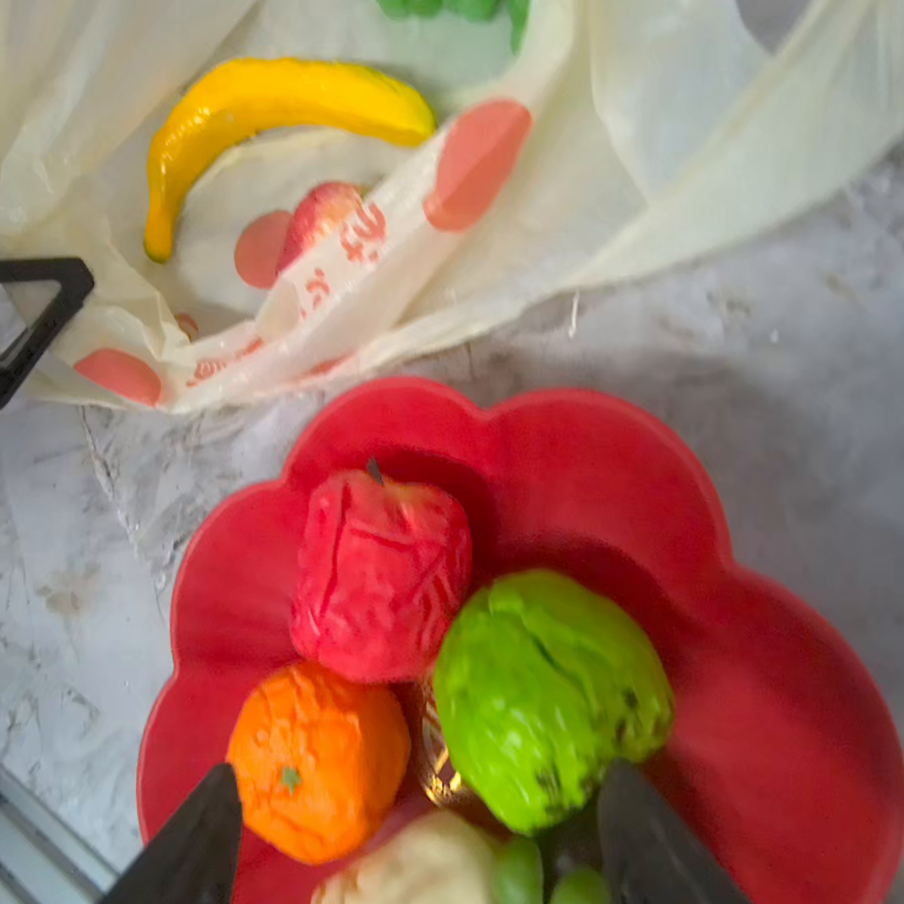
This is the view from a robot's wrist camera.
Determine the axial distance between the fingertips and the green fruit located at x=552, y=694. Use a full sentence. Ignoring sideways offset, the green fruit located at x=552, y=694 is ahead of the fingertips along the tool axis by 4.9 centimetres.
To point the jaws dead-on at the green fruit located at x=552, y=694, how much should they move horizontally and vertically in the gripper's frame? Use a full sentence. The in-plane displacement from the gripper axis to the green fruit located at x=552, y=694 amounts to 3.4 centimetres to the right and 3.1 centimetres down.
